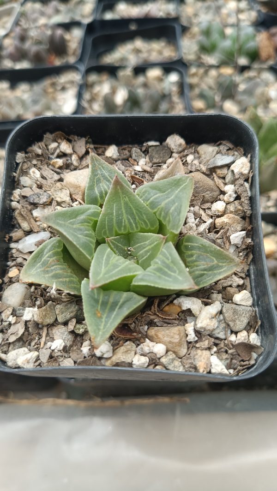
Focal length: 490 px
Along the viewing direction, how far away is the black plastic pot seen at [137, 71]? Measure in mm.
About 306 mm from the camera.
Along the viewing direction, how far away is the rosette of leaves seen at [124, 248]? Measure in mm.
About 157 mm from the camera.
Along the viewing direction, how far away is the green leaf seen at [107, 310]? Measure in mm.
About 140 mm from the camera.
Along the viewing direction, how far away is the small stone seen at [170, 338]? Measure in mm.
About 153 mm from the camera.
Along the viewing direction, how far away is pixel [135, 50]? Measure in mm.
About 331 mm from the camera.
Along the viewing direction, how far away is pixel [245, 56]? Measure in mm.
About 308 mm from the camera.
